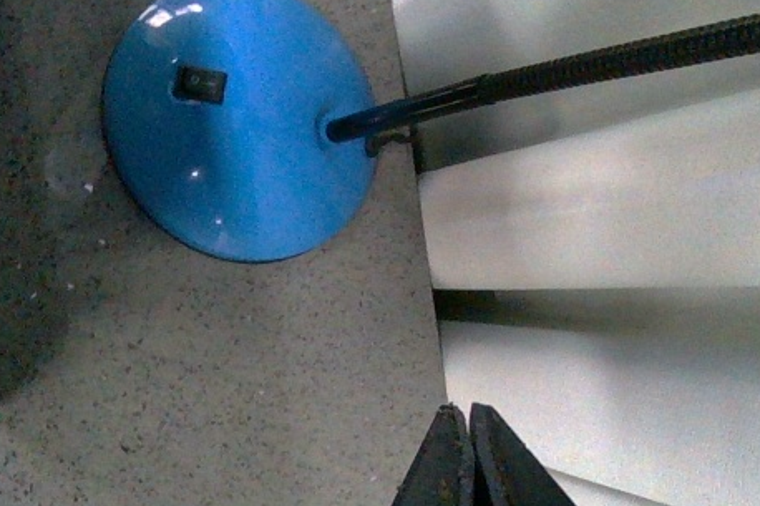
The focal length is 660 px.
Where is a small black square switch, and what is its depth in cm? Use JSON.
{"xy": [203, 83], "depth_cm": 28.5}
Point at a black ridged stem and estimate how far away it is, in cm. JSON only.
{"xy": [657, 47], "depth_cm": 18.5}
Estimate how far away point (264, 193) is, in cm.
31.7
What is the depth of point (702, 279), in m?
0.26
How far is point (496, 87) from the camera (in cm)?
23.3
